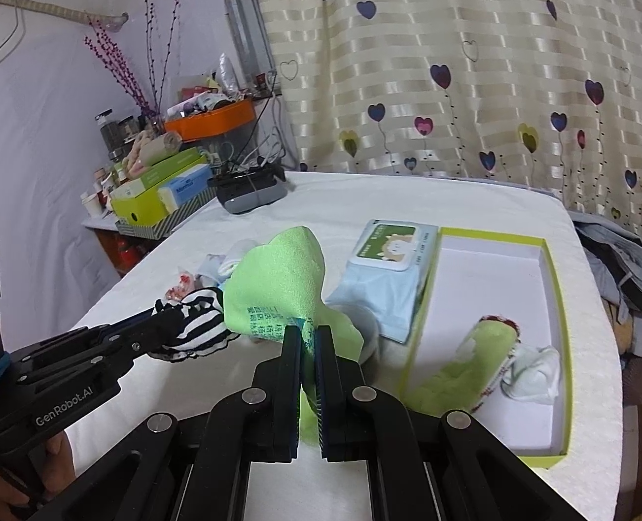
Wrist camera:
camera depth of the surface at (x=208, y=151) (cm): 88.6
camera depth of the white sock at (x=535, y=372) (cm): 17.5
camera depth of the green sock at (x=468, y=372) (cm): 20.5
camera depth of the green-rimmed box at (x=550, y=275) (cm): 28.4
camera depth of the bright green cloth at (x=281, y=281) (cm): 13.3
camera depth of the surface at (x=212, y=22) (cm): 73.9
